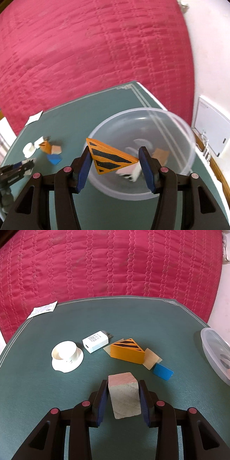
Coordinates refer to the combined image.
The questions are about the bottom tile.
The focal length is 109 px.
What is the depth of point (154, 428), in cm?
11.4
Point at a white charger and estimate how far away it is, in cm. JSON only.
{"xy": [96, 343], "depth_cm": 19.4}
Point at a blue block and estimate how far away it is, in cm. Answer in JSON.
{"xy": [163, 374], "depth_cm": 16.3}
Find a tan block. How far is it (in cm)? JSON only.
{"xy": [151, 360], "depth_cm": 18.2}
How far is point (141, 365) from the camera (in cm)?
18.8
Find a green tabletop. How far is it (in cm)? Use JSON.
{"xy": [35, 398], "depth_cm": 12.3}
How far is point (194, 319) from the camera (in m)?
0.364
